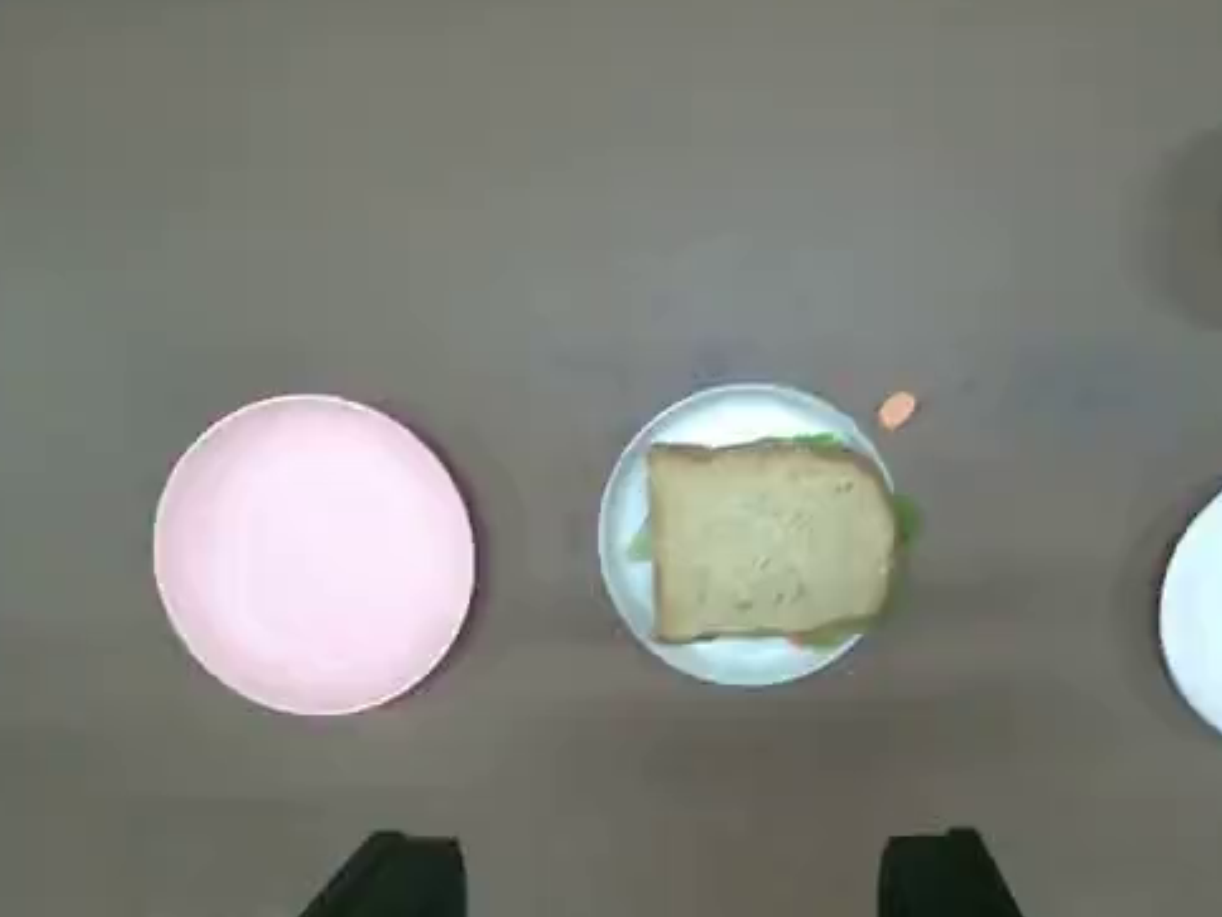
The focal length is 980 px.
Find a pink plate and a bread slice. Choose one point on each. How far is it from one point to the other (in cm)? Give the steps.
Pink plate: at (314, 534), depth: about 61.8 cm
Bread slice: at (773, 531), depth: about 55.8 cm
Gap in the image plane: about 28.9 cm
Depth gap = 61.8 - 55.8 = 6.0 cm
Distance = sqrt(gap in the image plane^2 + depth gap^2) = sqrt(28.9^2 + 6.0^2) = 29.5 cm
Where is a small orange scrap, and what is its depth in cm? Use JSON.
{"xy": [897, 407], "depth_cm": 60.7}
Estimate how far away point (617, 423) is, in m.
0.612
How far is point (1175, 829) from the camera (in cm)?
63.7
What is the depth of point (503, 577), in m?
0.624
